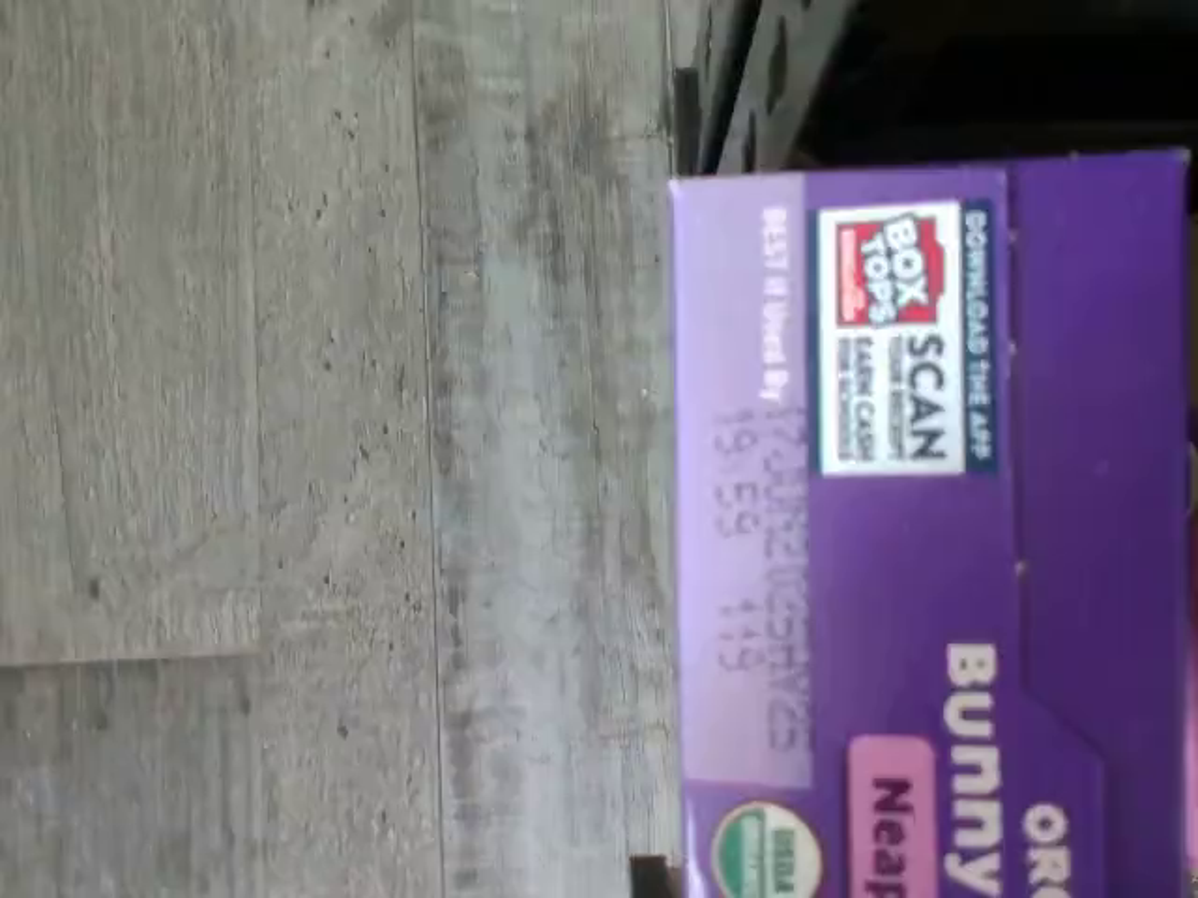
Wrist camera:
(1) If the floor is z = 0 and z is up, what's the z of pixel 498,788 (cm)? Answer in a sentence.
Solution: Pixel 498,788 is 0.0 cm above the floor.
